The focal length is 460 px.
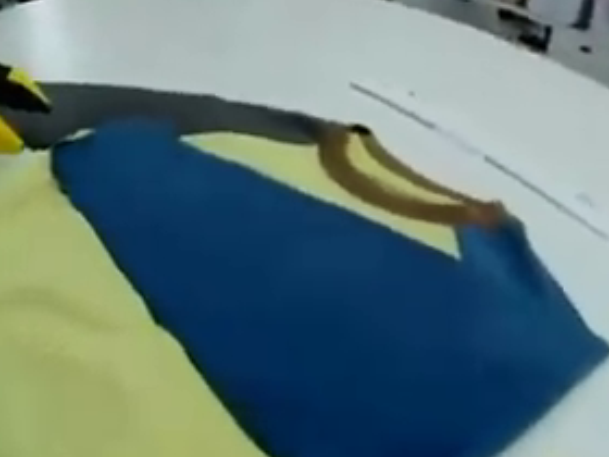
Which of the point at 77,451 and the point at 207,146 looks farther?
the point at 207,146

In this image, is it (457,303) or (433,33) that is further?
(433,33)

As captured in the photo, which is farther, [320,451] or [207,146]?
[207,146]

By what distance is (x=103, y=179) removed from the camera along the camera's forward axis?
0.845 feet

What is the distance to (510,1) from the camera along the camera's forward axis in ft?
7.17

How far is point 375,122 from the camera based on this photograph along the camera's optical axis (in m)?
0.37

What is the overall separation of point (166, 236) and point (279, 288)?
0.07 meters

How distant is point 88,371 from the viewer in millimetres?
158

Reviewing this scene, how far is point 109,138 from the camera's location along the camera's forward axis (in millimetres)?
296

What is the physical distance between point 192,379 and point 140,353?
2.5 cm

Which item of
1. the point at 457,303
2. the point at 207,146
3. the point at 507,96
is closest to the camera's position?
the point at 457,303

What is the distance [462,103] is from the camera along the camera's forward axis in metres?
0.45

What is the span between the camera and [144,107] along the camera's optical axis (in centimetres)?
36.8

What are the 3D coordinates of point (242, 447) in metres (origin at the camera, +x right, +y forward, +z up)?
(-0.022, 0.137, -0.070)

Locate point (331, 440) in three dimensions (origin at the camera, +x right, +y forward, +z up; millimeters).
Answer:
(7, 135, -67)

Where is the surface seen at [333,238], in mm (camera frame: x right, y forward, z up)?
(14, 225, -5)

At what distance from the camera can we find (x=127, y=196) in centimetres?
24.5

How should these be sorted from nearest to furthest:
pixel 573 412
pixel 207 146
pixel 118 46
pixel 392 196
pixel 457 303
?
pixel 573 412 → pixel 457 303 → pixel 392 196 → pixel 207 146 → pixel 118 46

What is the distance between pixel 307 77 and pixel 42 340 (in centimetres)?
36.5

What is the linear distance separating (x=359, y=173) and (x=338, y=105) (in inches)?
5.08

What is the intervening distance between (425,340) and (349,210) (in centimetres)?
9.5

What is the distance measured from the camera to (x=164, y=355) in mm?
166

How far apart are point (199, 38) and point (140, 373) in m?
0.54
